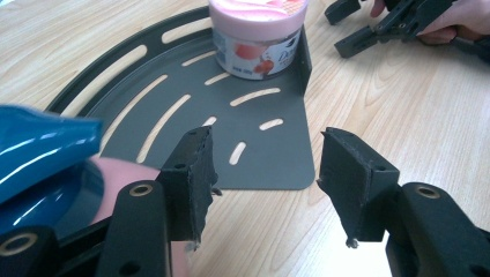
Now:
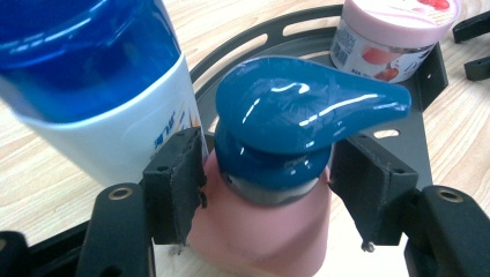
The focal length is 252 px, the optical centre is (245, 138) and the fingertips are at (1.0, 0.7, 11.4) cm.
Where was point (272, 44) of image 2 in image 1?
[154, 53]
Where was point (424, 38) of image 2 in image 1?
[282, 29]
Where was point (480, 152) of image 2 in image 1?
[354, 125]
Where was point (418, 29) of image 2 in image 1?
[273, 21]
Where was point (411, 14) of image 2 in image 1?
[266, 8]
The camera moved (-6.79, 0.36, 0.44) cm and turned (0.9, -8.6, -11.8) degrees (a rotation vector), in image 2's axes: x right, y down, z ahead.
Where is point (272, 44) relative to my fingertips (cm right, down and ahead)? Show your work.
Match in image 1: (154, 53)
Lens distortion: small
Corrected for the turn = (154, 53) rotated by (-0.9, 8.6, 11.8) degrees = (213, 48)
Disparity in x = 213 − 272 = -59 px
Pixels from centre = 213 − 245 = -32 px
Depth = (focal length × move right − pixels from centre × move ahead) ÷ disparity = (252 × (-6.79) − (-32) × 0.44) ÷ (-59) = (-1711.08 − (-14.08)) ÷ (-59) = -1697 ÷ (-59) = 28.8 cm
Right of the camera ≈ 3.1 cm
Down from the camera ≈ -10.9 cm
From the fingertips = (right, down, depth) − fingertips = (3.1, -10.9, 28.8) − (1.0, 0.7, 11.4) = (2.1, -11.6, 17.4) cm
Between the fingers? no
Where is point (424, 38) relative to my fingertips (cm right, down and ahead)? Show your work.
Match in image 1: (282, 29)
Lens distortion: small
Corrected for the turn = (282, 29) rotated by (-0.9, 8.6, 11.8) degrees = (343, 43)
Disparity in x = 343 − 424 = -81 px
Pixels from centre = 343 − 245 = 98 px
Depth = (focal length × move right − pixels from centre × move ahead) ÷ disparity = (252 × (-6.79) − 98 × 0.44) ÷ (-81) = (-1711.08 − 43.12) ÷ (-81) = -1754.2 ÷ (-81) = 21.7 cm
Right of the camera ≈ 15.7 cm
Down from the camera ≈ -8.7 cm
From the fingertips = (right, down, depth) − fingertips = (15.7, -8.7, 21.7) − (1.0, 0.7, 11.4) = (14.7, -9.4, 10.3) cm
Between the fingers? no
